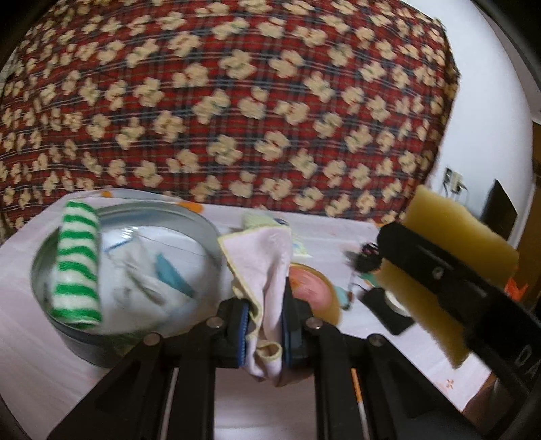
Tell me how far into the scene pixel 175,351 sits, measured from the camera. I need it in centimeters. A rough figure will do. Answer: Close to 7 centimeters.
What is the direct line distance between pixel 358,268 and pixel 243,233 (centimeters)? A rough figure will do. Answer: Approximately 32 centimeters.
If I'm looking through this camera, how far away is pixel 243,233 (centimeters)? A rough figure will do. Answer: About 12 centimeters from the camera.
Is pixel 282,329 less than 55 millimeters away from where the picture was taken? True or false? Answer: False
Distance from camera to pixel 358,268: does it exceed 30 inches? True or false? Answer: False
